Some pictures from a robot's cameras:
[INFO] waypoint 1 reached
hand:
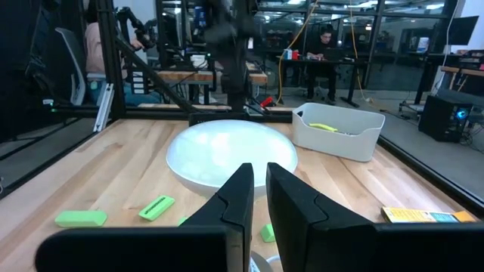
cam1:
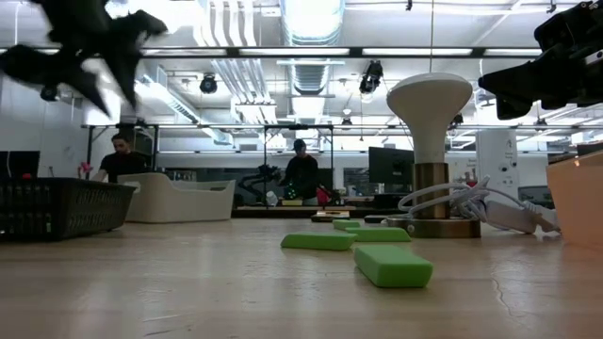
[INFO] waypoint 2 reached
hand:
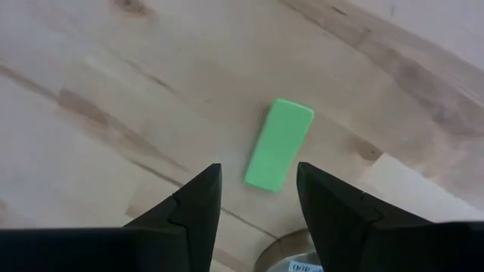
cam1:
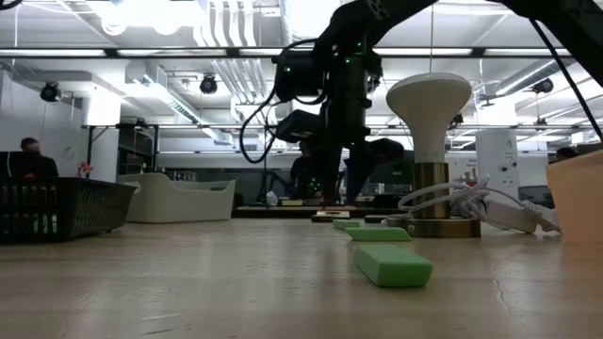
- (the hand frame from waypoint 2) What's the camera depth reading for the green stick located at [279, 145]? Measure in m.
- 0.133 metres.
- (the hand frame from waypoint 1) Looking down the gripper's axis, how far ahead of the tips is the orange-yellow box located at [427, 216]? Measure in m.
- 0.194 metres.
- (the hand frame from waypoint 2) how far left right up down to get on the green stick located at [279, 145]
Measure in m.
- 0.010 metres to the right, then 0.004 metres up.
